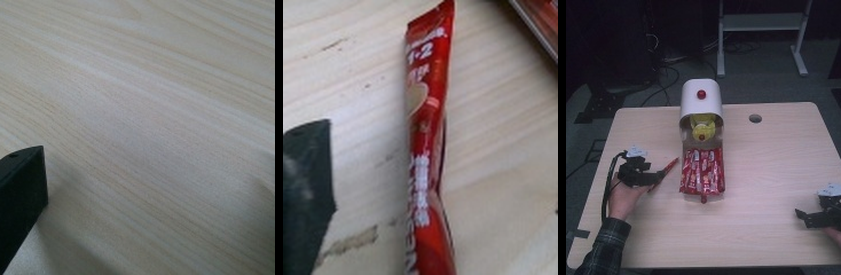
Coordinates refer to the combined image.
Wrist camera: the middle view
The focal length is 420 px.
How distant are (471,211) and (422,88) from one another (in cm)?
4.9

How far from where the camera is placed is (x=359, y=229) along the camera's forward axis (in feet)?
0.49

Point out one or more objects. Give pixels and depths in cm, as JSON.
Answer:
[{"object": "single red Nescafe stick sachet", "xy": [428, 182], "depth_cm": 14.0}]

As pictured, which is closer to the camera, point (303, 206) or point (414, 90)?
point (303, 206)

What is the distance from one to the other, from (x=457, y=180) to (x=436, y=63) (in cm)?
4.6

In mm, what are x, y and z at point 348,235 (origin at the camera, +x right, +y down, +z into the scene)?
(-25, 34, 149)

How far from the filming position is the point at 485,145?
0.17 meters

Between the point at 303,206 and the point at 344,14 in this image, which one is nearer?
the point at 303,206

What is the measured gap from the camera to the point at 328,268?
0.14 metres

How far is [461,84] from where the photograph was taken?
0.596ft

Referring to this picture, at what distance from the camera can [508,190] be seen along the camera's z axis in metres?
0.16

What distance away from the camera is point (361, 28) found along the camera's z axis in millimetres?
190

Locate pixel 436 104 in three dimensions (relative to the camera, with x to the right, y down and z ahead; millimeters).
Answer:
(6, -12, 155)

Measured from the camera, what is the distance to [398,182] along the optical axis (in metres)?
0.16

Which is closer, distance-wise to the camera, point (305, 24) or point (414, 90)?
point (414, 90)

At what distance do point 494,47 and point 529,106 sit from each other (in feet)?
0.11

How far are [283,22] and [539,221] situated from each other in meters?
0.14

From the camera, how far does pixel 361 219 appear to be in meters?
0.15
